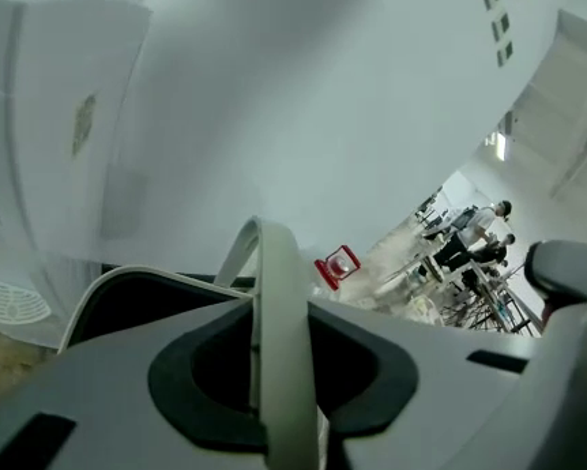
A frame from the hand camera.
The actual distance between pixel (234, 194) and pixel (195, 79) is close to 27.1 cm.
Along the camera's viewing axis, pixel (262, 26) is 21.3 cm out.
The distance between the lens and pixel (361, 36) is 26.1 cm.
